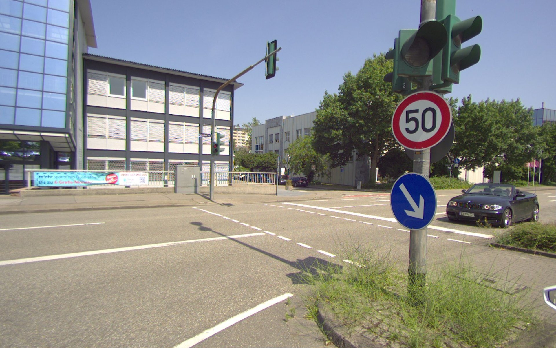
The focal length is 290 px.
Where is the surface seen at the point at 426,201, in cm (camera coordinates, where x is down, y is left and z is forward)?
(24, -146, 286)

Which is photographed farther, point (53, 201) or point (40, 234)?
point (53, 201)

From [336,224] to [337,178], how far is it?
1656 inches

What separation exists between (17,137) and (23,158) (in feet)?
4.29

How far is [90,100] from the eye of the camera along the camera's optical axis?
79.4 feet

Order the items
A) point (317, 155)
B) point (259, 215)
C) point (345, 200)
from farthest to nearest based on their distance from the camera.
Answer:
point (317, 155)
point (345, 200)
point (259, 215)

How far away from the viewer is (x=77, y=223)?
7812 millimetres

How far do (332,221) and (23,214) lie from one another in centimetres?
1026

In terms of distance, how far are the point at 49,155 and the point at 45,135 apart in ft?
8.23

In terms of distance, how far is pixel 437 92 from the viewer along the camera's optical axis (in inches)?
119

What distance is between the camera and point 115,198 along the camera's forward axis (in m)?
13.2

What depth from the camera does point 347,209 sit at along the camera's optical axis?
39.2ft

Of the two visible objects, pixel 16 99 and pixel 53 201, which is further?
pixel 16 99

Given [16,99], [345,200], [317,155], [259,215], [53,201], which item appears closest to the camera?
[259,215]

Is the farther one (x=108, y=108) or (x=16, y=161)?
(x=108, y=108)

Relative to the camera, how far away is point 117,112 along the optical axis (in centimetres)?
2515

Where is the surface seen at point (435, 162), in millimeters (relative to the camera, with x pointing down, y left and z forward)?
(-143, -1749, 3211)

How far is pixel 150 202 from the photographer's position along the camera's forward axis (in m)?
12.5

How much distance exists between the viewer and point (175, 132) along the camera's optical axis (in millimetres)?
27763

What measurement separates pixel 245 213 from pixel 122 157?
20.3 m

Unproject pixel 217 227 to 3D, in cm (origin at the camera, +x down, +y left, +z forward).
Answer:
(132, 169, 764)

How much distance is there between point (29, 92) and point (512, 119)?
6280 cm

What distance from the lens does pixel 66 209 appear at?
10.6 meters
